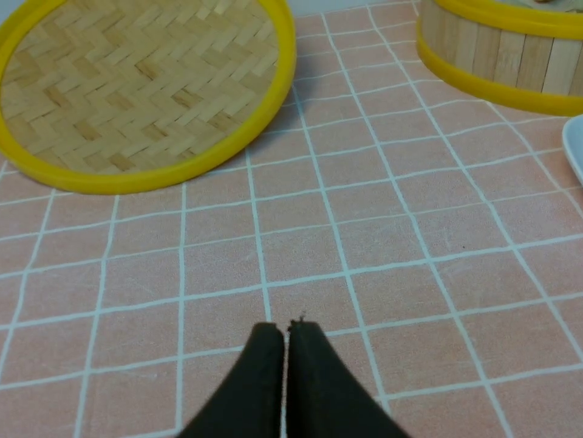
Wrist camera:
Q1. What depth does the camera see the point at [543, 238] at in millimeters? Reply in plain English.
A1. The scene depth at the point at [543, 238] is 325mm.

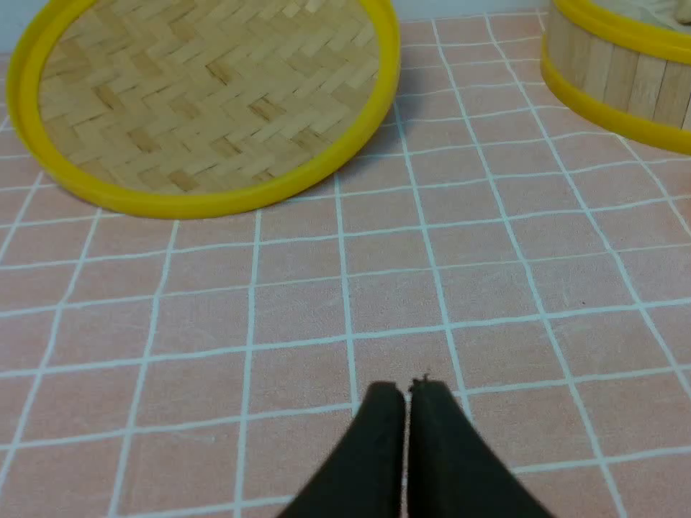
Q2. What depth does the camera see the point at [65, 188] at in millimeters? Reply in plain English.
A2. The scene depth at the point at [65, 188] is 429mm.

